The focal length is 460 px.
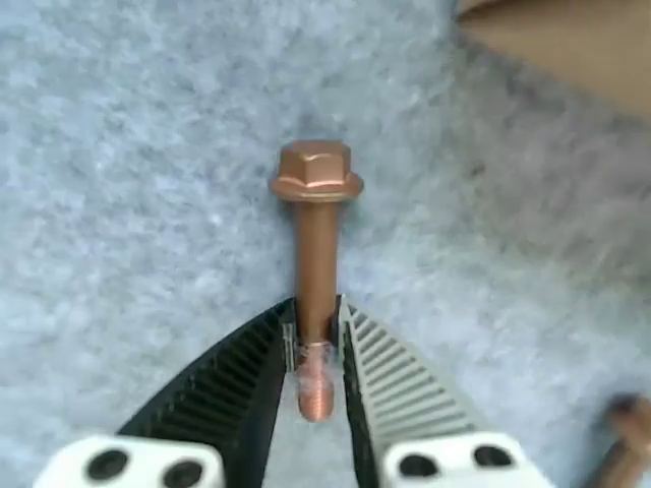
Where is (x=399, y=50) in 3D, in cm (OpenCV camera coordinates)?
(1.5, -3.8, 9.1)

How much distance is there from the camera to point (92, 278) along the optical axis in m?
0.111

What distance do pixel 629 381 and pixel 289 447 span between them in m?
0.095

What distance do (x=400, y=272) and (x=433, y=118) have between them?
1.43 inches

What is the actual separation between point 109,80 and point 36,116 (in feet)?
0.059

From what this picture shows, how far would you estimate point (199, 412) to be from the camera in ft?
0.279

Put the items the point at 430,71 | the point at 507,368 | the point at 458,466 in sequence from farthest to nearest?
the point at 507,368
the point at 430,71
the point at 458,466

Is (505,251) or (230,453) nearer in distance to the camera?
(230,453)

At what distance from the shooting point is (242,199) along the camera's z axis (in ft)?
0.336

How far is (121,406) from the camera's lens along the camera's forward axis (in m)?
0.127

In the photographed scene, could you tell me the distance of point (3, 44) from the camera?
0.295 ft

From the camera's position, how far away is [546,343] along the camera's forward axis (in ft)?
0.387

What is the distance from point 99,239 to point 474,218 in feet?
0.283

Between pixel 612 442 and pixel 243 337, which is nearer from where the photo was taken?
pixel 243 337

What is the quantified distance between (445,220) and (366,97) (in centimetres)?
3.3

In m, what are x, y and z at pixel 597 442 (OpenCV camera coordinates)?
(0.078, 0.057, 0.132)

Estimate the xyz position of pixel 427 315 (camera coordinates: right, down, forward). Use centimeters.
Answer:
(2.6, 1.8, 11.5)

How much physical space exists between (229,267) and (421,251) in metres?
0.046

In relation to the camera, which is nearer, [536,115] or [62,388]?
[536,115]

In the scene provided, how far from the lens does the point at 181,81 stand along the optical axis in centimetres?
9.3

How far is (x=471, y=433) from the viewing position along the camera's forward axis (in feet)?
0.255

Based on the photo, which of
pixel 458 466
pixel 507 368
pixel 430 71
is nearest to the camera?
pixel 458 466

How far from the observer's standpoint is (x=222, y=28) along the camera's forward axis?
3.51 inches
